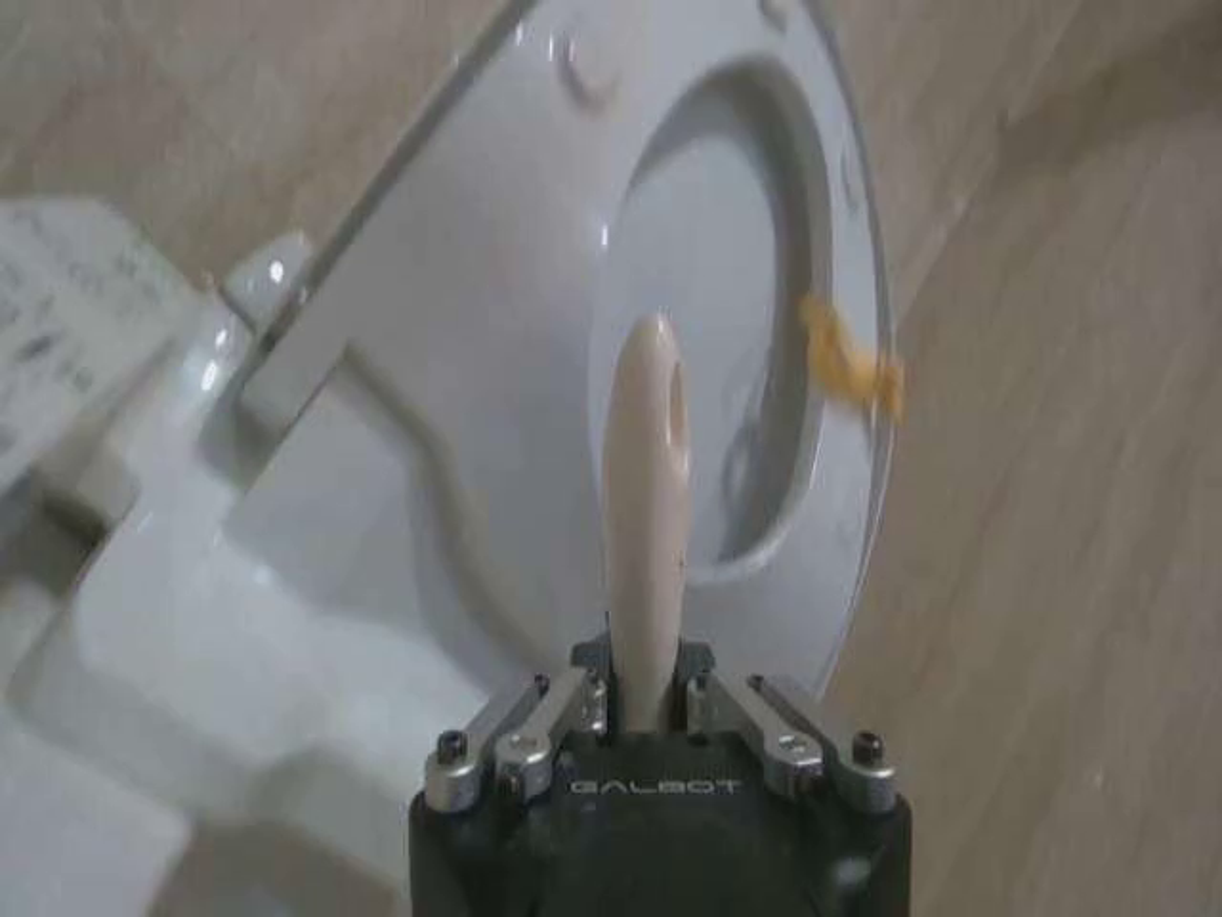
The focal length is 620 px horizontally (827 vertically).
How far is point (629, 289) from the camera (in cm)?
40.0
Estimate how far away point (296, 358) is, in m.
0.287
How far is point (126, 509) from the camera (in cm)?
28.0
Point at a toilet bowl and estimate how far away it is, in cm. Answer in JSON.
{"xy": [354, 545], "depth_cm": 31.7}
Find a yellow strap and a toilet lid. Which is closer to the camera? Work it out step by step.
Yellow strap: pixel (860, 377), depth ≈ 46.1 cm
Toilet lid: pixel (596, 161), depth ≈ 30.6 cm
Comparison: 30.6 < 46.1
Closer: toilet lid
